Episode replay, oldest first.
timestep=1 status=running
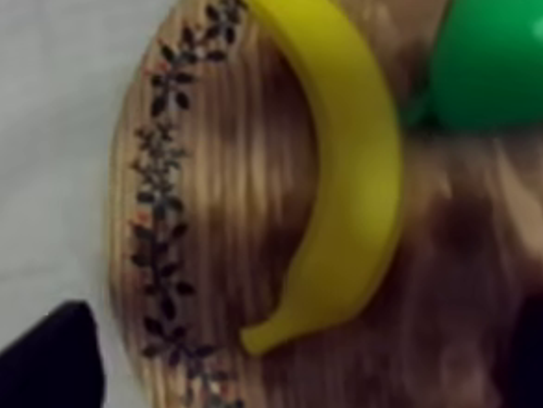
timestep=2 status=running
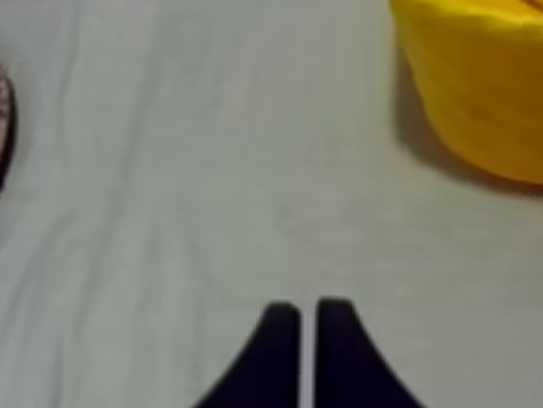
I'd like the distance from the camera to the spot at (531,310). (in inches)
11.0 in

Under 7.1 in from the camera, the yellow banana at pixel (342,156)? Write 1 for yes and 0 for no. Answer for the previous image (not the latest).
0

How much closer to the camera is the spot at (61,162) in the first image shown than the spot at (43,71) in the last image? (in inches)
5.3 in

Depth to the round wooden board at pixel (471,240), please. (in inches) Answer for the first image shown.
10.9 in

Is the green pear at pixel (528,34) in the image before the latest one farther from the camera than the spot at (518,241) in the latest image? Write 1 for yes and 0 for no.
0

